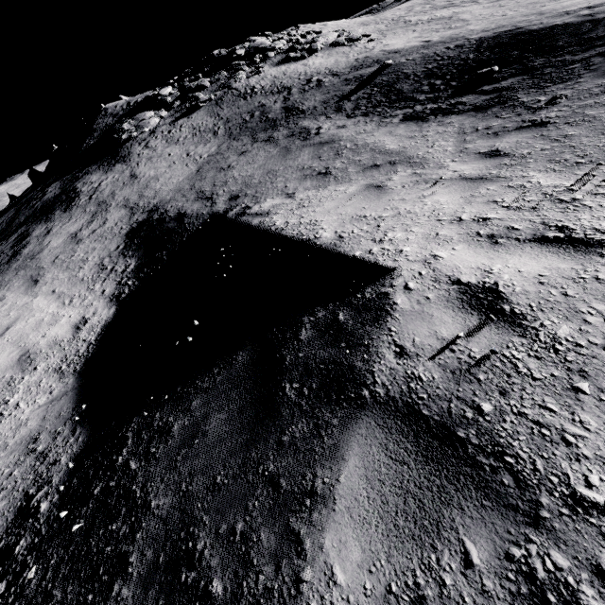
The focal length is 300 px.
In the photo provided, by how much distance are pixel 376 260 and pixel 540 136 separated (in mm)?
4140

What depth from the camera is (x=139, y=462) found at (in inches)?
118

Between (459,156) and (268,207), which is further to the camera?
(268,207)

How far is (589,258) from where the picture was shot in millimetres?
2330

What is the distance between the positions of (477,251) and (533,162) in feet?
9.08

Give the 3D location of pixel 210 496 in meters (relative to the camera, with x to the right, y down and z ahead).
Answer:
(-0.67, 1.41, 2.20)

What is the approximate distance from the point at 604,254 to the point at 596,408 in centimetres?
143

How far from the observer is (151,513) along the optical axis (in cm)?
240

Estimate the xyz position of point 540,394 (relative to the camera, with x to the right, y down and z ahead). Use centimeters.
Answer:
(134, 52, 170)

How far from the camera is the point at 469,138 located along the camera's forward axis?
5.98 m

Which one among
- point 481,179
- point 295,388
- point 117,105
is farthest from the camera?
point 117,105

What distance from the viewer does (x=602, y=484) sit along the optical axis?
4.43 ft

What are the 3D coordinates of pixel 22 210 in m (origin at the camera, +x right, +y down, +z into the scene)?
(-16.43, -5.40, 17.73)

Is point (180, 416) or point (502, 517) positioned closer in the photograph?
point (502, 517)

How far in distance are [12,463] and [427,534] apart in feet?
18.2

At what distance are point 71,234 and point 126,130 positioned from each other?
11.6 meters

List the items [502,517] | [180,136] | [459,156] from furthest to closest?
[180,136]
[459,156]
[502,517]

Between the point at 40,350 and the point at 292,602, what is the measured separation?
770cm

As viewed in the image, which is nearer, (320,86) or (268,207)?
(268,207)

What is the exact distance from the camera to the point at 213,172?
11.4 meters

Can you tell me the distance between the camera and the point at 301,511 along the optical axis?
5.74ft

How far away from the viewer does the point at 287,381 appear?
2639mm

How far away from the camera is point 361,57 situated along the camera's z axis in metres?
16.5
